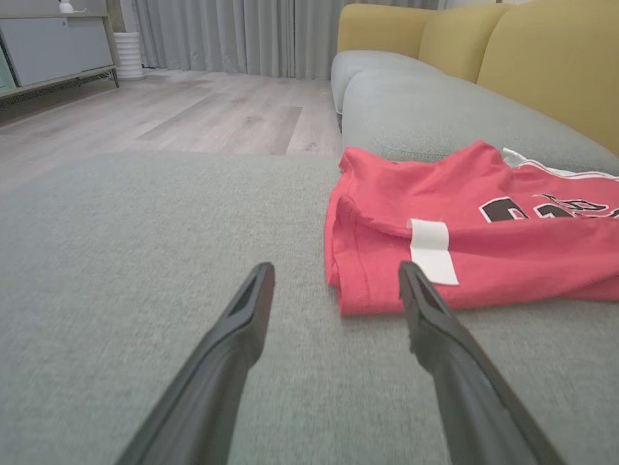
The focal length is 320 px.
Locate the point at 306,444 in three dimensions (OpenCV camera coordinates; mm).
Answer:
(-1, 90, 130)

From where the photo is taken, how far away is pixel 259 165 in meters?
0.373

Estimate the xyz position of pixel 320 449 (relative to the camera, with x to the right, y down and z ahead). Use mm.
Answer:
(5, 92, 128)

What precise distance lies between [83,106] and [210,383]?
8.373ft

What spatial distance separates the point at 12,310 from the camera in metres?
0.189

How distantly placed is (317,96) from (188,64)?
165.5 cm

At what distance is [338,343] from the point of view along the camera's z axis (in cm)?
16.7

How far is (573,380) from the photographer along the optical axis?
14.6cm

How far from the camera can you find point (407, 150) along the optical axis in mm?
584

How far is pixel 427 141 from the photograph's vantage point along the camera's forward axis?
23.22 inches

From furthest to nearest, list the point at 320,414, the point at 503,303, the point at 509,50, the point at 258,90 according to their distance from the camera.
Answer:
the point at 258,90, the point at 509,50, the point at 503,303, the point at 320,414

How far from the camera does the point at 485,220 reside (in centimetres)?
24.7

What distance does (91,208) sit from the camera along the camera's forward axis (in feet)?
0.936

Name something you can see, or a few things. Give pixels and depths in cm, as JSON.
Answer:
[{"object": "low sideboard", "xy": [51, 41], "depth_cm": 189.3}]

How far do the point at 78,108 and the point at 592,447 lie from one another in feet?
8.369

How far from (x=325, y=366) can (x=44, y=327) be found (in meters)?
0.157

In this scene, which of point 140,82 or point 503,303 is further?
point 140,82

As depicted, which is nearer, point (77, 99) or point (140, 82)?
point (77, 99)
